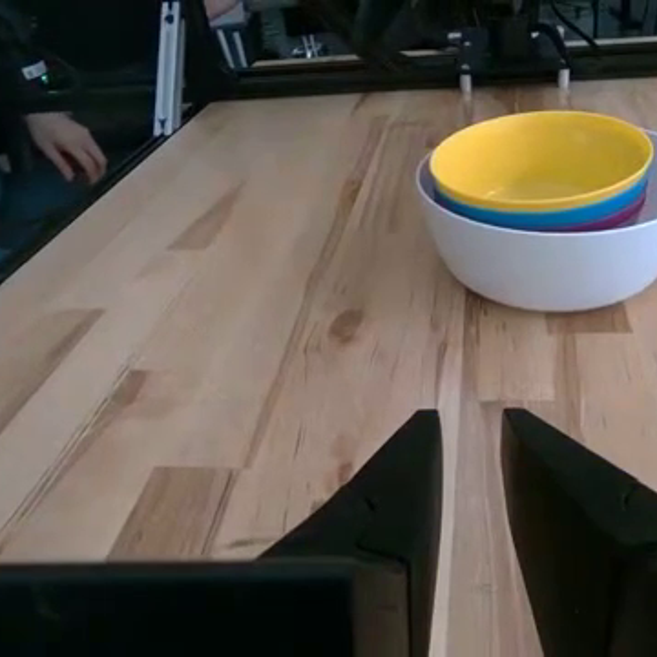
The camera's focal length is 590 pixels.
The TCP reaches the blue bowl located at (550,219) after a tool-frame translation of 0.055 metres to the right, 0.005 metres up and 0.193 metres forward.
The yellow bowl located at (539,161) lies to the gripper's right.
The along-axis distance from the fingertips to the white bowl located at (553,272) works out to 0.198 metres.
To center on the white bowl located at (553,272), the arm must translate right.
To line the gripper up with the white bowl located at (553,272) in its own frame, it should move 0.060 metres to the right and 0.023 metres down.
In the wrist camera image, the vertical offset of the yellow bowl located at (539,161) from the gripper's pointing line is 0.024 metres up.
